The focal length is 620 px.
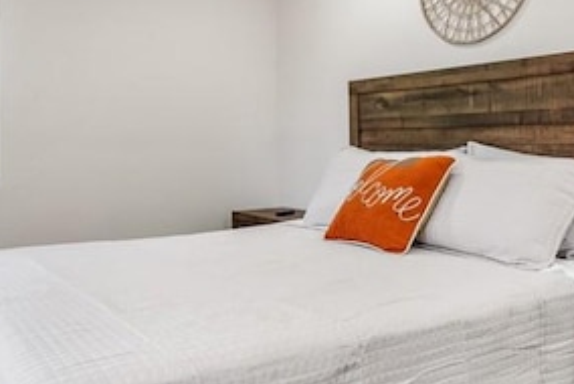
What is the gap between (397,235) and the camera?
2331mm

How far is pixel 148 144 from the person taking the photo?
3.65 metres

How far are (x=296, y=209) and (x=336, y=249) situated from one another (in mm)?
1643

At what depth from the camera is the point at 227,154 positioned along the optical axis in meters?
3.99

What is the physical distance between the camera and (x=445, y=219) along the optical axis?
2.34m

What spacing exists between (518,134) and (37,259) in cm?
197

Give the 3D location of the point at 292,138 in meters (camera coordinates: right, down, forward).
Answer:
(0.02, -0.36, 4.08)

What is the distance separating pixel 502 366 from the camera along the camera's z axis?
5.43 ft

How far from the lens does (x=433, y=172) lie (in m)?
2.43

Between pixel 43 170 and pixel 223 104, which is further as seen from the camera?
pixel 223 104

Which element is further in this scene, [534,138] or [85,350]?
[534,138]

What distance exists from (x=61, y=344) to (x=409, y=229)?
1.42 m

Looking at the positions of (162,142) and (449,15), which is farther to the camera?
(162,142)

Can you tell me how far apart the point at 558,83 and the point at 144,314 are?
1892mm

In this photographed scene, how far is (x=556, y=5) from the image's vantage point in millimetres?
2585

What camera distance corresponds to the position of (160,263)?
2.10m

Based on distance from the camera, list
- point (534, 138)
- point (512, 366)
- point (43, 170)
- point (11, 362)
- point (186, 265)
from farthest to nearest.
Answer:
point (43, 170) → point (534, 138) → point (186, 265) → point (512, 366) → point (11, 362)

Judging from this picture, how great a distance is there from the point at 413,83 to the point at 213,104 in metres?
1.36

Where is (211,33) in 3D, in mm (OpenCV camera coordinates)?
(-491, -1014, 3871)

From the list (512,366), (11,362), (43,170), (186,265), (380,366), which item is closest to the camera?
(11,362)

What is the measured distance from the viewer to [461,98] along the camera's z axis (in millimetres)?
2888

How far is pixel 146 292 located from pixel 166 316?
25 cm

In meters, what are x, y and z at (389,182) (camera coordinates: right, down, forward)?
(0.40, -0.04, 2.52)
